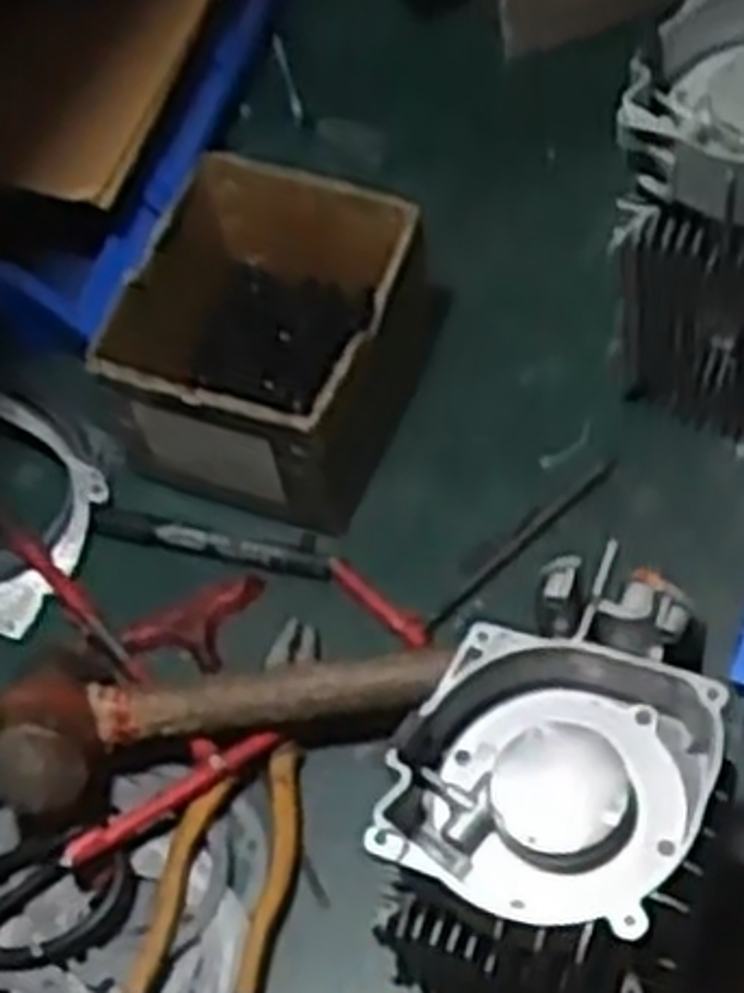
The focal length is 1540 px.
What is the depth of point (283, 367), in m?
0.78
